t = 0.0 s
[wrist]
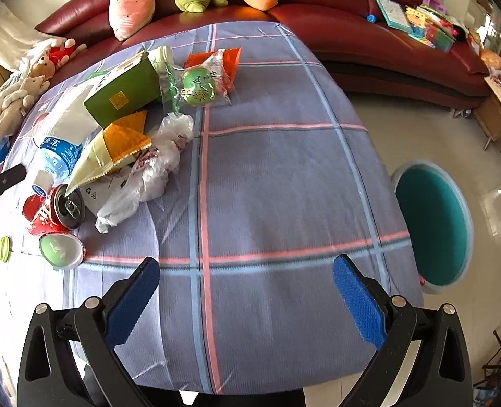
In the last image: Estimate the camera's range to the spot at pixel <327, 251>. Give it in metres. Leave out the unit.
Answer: 0.179
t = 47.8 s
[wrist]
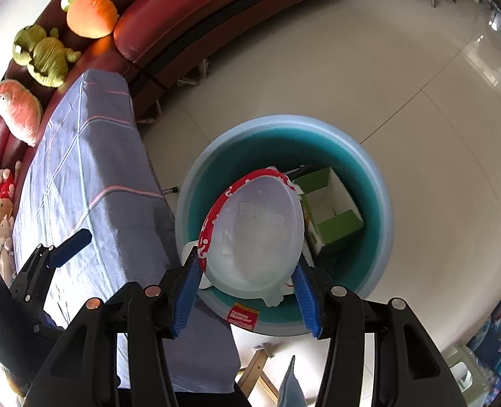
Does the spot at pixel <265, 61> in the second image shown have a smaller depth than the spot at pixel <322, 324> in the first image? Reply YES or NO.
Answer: NO
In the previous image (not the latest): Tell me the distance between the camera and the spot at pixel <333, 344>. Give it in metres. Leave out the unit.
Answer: 0.144
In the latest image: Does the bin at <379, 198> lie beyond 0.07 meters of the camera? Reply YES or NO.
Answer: YES
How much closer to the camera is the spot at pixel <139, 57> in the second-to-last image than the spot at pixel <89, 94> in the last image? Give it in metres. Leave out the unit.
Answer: 0.080
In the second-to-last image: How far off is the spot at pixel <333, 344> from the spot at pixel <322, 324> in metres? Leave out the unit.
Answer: 0.023
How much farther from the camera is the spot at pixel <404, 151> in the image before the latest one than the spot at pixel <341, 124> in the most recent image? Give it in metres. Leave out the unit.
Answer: 0.208
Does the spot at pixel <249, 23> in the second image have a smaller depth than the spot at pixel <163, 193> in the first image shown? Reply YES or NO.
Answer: NO
